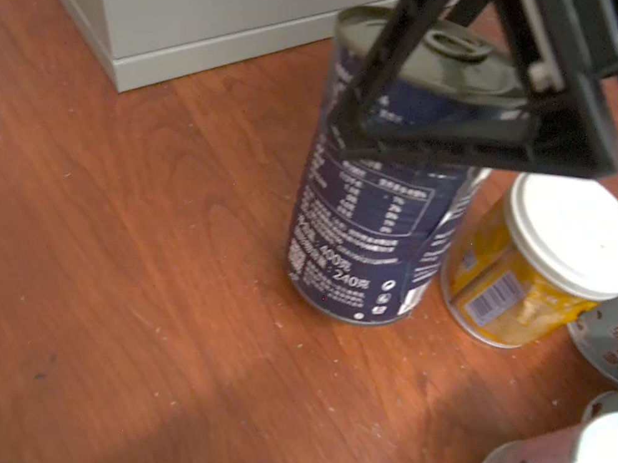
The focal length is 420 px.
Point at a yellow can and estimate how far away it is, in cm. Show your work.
Pixel: (523, 262)
Edges: (502, 197), (572, 321)
Size in pixels = sqrt((572 - 502)^2 + (321 - 197)^2) = 142 px
Physical size: about 6.5 cm
Depth = focal length * physical size / size in pixels = 420 * 6.5 / 142 = 19.2 cm
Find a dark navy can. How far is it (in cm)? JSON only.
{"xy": [367, 230], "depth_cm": 16.0}
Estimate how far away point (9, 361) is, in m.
0.180
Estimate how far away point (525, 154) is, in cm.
10.3
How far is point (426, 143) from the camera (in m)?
0.124
